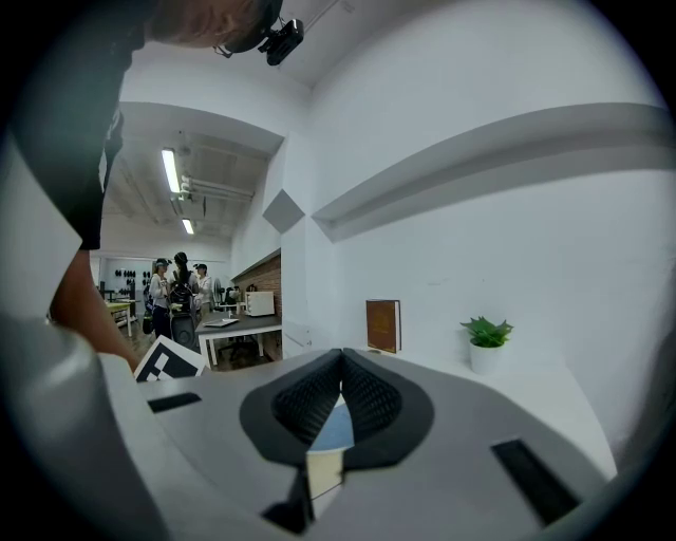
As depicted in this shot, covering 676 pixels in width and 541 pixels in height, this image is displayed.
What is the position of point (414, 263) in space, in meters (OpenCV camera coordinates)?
(0.296, -0.027, 0.605)

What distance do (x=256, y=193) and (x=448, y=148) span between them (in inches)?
114.20

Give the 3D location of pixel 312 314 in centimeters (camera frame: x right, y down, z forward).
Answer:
(-15.7, 24.2, 84.7)

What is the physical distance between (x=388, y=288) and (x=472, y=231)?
1.331 ft

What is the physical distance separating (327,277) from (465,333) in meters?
0.73

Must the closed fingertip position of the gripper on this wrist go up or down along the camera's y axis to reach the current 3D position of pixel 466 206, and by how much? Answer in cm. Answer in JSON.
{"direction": "up", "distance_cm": 27.8}

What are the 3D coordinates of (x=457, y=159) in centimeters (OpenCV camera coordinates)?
(42.5, -40.5, 43.0)

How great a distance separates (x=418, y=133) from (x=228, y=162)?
2944 mm

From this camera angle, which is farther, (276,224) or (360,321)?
(276,224)

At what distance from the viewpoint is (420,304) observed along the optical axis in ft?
1.90

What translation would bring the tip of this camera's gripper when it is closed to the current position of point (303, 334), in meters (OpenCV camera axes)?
(-0.195, 0.296, 0.711)

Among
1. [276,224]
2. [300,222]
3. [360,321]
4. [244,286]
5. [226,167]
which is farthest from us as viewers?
[244,286]

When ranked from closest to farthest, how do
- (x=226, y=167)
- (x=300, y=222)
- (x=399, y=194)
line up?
(x=399, y=194)
(x=300, y=222)
(x=226, y=167)

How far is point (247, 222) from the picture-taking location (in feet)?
9.03

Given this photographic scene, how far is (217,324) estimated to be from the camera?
1.09 metres

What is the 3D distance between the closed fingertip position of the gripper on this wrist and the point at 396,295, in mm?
609

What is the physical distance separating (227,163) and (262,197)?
40.27 inches

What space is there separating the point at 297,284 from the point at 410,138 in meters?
0.90

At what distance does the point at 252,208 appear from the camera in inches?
98.20

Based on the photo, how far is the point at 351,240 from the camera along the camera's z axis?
0.88 m

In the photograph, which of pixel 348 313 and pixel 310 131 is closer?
pixel 348 313

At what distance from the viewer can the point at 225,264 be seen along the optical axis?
4.43 m

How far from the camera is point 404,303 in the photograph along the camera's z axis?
63.2 cm

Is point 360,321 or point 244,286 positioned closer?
point 360,321

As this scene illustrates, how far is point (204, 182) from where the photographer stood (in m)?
1.96

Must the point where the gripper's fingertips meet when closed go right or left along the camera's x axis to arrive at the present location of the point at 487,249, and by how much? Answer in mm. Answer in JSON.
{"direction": "right", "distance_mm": 485}

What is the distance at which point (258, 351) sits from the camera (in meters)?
2.20
